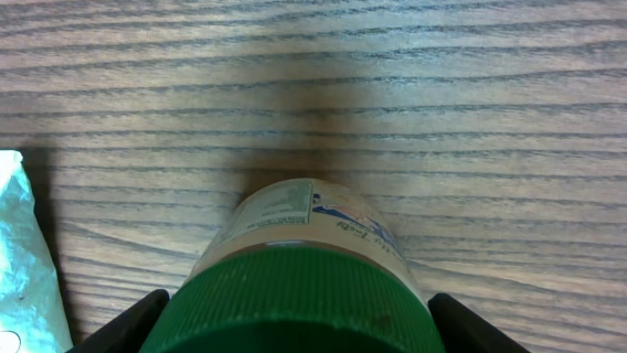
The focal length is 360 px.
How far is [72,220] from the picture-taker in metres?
0.14

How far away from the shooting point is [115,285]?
148 mm

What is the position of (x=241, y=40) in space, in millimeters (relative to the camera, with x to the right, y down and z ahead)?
(-25, -47, 124)

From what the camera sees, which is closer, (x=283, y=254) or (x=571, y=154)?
(x=283, y=254)

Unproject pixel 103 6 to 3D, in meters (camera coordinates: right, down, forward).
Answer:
(-0.073, -0.059, 0.123)

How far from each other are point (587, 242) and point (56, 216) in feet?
0.68

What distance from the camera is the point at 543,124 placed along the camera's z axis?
12.7cm

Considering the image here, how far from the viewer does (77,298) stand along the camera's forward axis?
15.0 centimetres

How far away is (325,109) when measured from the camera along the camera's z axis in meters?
0.13

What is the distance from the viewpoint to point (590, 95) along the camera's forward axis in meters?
0.12

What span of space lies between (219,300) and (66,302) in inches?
5.02

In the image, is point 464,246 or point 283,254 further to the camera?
point 464,246

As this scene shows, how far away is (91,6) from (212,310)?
119 millimetres

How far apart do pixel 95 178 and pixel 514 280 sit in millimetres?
169

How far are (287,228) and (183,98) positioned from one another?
0.07 metres

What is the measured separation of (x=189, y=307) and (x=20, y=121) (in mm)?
119

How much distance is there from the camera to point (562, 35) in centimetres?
12.0

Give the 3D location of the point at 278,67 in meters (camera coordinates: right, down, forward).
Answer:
(-0.012, -0.038, 0.126)

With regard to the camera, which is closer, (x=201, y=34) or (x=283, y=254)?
(x=283, y=254)

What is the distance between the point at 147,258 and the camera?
0.14 meters

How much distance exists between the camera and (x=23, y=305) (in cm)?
12.9
